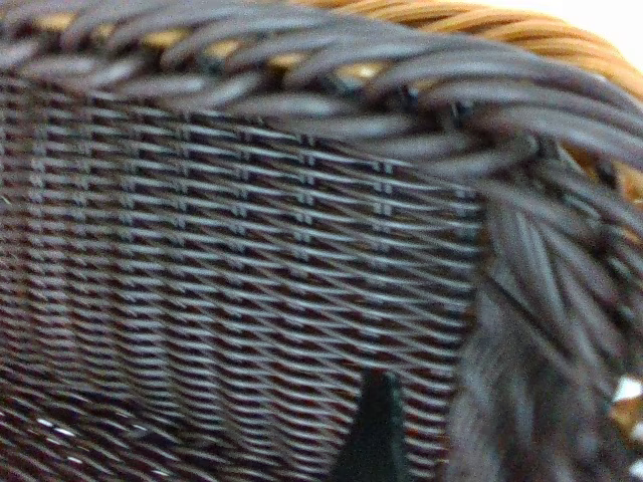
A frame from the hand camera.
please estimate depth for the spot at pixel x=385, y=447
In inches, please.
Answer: The camera is 4 in from the spot at pixel x=385, y=447.
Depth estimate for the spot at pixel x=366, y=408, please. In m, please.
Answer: Roughly 0.11 m.
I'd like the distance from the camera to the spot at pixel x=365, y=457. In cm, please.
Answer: Roughly 9 cm.
